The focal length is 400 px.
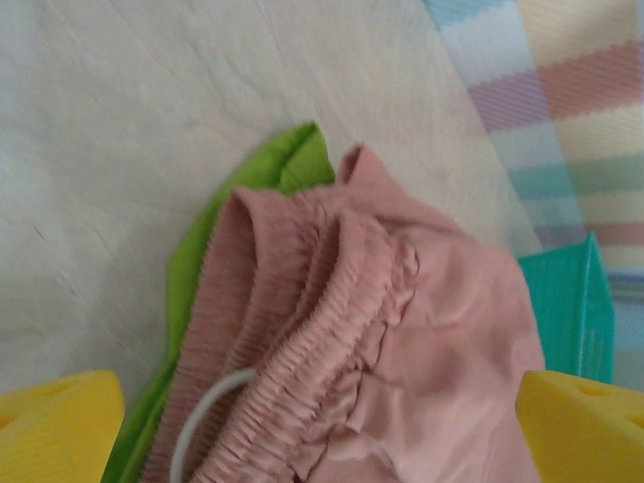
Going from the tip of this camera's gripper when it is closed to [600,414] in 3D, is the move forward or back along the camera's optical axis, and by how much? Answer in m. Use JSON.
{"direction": "back", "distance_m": 0.024}

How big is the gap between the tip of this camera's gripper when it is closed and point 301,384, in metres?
0.054

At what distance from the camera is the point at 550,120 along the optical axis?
487 millimetres

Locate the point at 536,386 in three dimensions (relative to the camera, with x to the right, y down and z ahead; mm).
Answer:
(49, 32, 86)

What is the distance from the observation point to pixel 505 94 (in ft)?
1.549

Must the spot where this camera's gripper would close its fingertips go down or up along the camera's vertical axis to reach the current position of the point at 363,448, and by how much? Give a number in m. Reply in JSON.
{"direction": "down", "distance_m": 0.043}

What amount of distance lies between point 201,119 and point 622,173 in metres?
0.576

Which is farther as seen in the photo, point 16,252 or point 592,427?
point 16,252

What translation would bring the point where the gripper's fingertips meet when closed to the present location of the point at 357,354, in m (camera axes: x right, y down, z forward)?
(0.016, 0.010, 0.066)

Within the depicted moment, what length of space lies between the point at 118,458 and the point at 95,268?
86 mm

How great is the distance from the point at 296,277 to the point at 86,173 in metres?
0.101

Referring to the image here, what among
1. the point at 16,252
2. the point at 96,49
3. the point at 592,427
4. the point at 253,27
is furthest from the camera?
the point at 253,27

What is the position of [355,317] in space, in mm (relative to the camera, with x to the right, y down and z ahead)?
(15, 29, 152)

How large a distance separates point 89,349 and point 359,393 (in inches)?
4.58

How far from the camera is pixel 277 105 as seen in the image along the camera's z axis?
0.820 feet

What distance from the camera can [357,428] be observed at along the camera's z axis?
0.151 m

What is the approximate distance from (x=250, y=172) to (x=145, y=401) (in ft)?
0.429

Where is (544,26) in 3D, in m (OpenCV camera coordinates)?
(0.226, -0.214, 0.387)

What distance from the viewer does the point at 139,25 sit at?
18.5 centimetres

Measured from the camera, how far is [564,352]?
495mm

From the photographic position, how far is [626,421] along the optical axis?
0.067 metres

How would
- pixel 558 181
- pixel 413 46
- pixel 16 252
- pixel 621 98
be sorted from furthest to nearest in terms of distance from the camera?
pixel 558 181 > pixel 621 98 > pixel 413 46 > pixel 16 252

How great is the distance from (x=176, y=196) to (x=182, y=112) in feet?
0.144

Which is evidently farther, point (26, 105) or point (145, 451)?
point (145, 451)

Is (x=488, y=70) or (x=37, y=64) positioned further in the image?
(x=488, y=70)

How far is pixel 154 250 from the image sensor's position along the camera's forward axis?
19.0 cm

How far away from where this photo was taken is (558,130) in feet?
1.628
